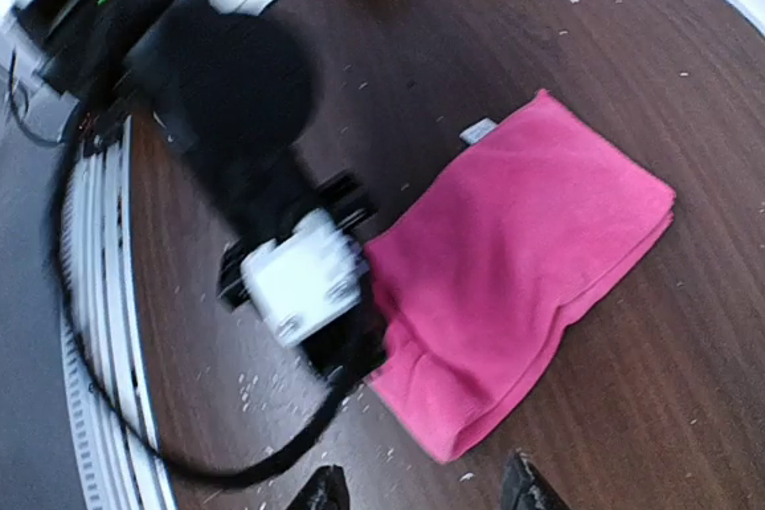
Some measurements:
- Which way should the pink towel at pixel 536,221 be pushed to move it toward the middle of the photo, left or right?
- Left.
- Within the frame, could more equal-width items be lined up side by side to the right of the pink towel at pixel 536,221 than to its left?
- No.
